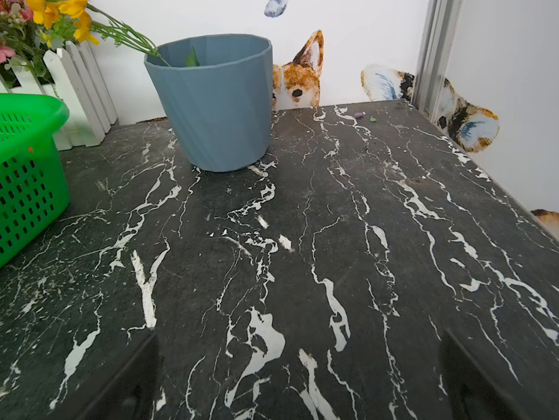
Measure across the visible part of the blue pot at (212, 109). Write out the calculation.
True span ≈ 16.9 cm
Edges: (207, 35), (214, 172)
Span in pixels = sqrt((214 - 207)^2 + (172 - 35)^2) = 137 px
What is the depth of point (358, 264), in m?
0.240
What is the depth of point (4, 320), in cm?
21.3
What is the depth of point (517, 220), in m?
0.273
